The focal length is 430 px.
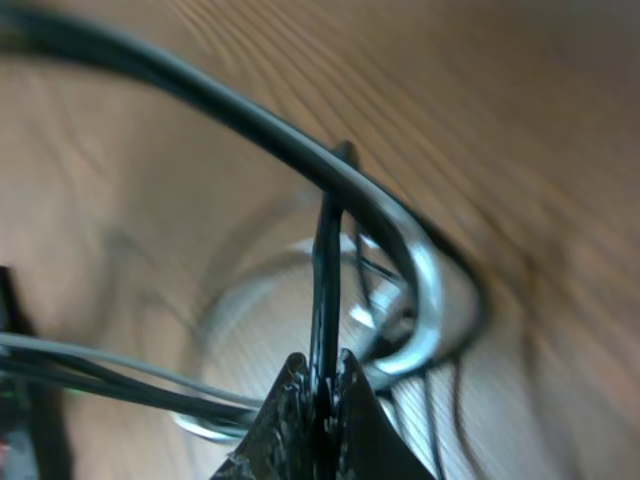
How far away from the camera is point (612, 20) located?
25.0 centimetres

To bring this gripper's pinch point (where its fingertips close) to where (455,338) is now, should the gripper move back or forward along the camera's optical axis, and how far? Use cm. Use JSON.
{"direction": "forward", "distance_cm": 16.1}

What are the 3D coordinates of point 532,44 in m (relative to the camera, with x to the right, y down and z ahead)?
(0.133, -0.122, 0.271)

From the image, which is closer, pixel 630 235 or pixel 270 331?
pixel 630 235

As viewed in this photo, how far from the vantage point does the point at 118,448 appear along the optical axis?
1.253ft

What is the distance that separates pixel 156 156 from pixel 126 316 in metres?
0.165

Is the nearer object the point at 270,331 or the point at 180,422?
the point at 270,331

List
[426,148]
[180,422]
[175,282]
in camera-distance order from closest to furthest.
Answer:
[426,148] < [180,422] < [175,282]

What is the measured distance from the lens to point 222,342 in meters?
0.346

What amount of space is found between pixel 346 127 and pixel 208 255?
15.9 cm

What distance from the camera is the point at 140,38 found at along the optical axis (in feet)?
1.687

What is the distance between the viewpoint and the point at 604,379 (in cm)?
21.6

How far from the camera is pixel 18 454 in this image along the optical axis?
0.409 metres

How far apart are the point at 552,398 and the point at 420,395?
7.0 centimetres

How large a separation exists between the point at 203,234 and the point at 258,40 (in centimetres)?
18.9

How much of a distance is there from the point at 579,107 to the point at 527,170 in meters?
0.044

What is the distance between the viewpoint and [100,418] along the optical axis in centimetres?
40.3

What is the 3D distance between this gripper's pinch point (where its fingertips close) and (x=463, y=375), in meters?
0.181

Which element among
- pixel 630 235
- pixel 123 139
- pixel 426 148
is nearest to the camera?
pixel 630 235

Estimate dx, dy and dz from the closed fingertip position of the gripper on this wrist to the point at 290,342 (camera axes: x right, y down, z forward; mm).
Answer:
(-19, 39, 219)

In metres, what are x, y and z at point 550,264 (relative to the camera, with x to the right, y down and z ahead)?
(0.126, 0.014, 0.239)

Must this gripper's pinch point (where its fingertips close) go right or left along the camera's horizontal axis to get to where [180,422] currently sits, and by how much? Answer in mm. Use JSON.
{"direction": "left", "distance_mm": 111}

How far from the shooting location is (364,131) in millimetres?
320

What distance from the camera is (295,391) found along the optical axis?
0.078m

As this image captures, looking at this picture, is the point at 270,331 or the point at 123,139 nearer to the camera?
the point at 270,331

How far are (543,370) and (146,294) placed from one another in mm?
334

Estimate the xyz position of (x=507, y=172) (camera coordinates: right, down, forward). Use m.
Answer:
(0.112, -0.040, 0.262)
